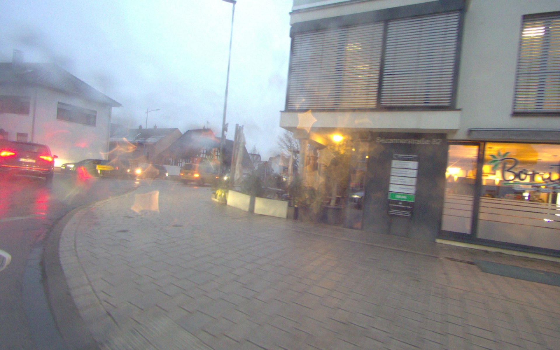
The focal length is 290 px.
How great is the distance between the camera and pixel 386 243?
721cm

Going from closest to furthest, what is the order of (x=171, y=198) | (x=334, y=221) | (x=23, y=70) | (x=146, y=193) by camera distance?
(x=334, y=221), (x=171, y=198), (x=146, y=193), (x=23, y=70)

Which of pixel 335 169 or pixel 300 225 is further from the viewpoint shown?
pixel 335 169

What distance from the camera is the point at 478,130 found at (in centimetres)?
738

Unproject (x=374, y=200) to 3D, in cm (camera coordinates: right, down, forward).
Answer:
(281, 51, 862)

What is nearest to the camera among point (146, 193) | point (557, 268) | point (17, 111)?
point (557, 268)

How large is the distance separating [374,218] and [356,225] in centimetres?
72

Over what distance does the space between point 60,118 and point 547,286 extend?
37.0m

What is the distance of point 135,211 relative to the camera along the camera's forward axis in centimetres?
745

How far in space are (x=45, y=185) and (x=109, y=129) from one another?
81.0ft

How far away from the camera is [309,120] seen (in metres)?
8.90

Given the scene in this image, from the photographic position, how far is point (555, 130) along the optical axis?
22.1 ft

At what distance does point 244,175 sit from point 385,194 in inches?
226

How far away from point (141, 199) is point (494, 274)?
31.0ft

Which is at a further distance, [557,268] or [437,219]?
[437,219]

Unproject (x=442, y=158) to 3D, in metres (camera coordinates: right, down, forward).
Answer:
(4.41, -0.63, 7.88)

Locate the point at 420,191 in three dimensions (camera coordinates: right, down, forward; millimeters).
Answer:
(3908, 226, 8094)

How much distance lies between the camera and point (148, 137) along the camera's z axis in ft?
195

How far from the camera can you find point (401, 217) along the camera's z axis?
8.26 m

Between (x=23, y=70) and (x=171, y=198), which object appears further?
(x=23, y=70)

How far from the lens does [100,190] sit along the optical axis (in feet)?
39.4

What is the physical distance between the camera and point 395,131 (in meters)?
8.24

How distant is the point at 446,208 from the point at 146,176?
2784cm
